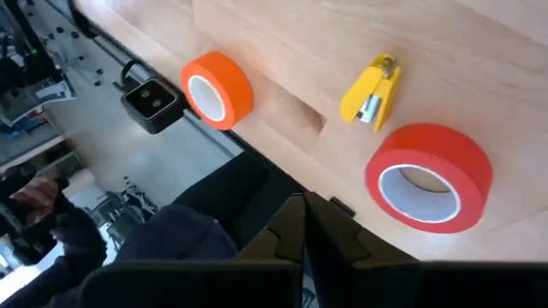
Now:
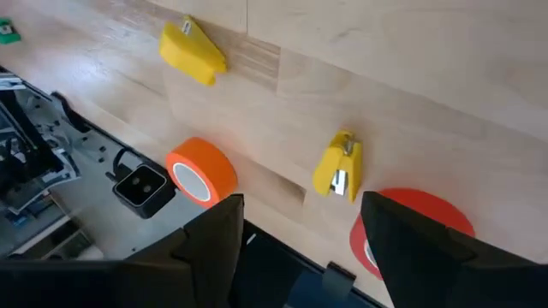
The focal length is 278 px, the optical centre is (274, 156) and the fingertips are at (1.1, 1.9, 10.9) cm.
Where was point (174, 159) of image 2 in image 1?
[191, 71]
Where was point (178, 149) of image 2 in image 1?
[197, 61]
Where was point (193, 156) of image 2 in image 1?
[212, 70]
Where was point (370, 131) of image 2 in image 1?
[416, 56]
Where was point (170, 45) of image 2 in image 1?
out of view
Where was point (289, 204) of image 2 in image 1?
[304, 134]
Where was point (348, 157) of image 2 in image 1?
[386, 81]
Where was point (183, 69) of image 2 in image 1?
out of view
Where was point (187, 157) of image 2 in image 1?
[207, 69]
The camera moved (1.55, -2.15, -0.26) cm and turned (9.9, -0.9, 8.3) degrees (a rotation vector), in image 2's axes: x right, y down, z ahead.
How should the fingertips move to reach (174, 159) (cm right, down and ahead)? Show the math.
In image 1: (191, 71)
Lens distortion: small
Corrected for the turn = (191, 71) rotated by (-9.9, 0.9, -8.3) degrees = (191, 133)
Shift in y = 133 - 159 = -26 px
Pixels from centre = 133 - 156 = -23 px
Depth = (focal length * move down - pixels from centre * move ahead) / shift = (278 * (-2.15) - (-23) * (-0.26)) / (-26) = (-597.7 - 5.98) / (-26) = -603.68 / (-26) = 23.2 cm
Right of the camera = (x - centre x) * depth / focal length = (174 - 274) * 23.2 / 278 = -8.3 cm
Down from the camera = (y - centre y) * depth / focal length = (159 - 156) * 23.2 / 278 = 0.3 cm
Offset = (right, down, depth) - fingertips = (-8.3, 0.3, 23.2) - (1.1, 1.9, 10.9) = (-9.4, -1.6, 12.3) cm
Would closing now pinch that exact spot? no
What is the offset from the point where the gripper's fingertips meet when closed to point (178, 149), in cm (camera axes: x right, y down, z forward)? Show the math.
In image 1: (197, 61)
Lens distortion: small
Corrected for the turn = (197, 61) rotated by (-9.9, 0.9, -8.3) degrees = (196, 123)
Shift in y = 123 - 149 = -26 px
Pixels from centre = 123 - 156 = -33 px
Depth = (focal length * move down - pixels from centre * move ahead) / shift = (278 * (-2.15) - (-33) * (-0.26)) / (-26) = (-597.7 - 8.58) / (-26) = -606.28 / (-26) = 23.3 cm
Right of the camera = (x - centre x) * depth / focal length = (178 - 274) * 23.3 / 278 = -8.0 cm
Down from the camera = (y - centre y) * depth / focal length = (149 - 156) * 23.3 / 278 = -0.6 cm
Offset = (right, down, depth) - fingertips = (-8.0, -0.6, 23.3) - (1.1, 1.9, 10.9) = (-9.1, -2.5, 12.4) cm
Would closing now pinch that exact spot? no
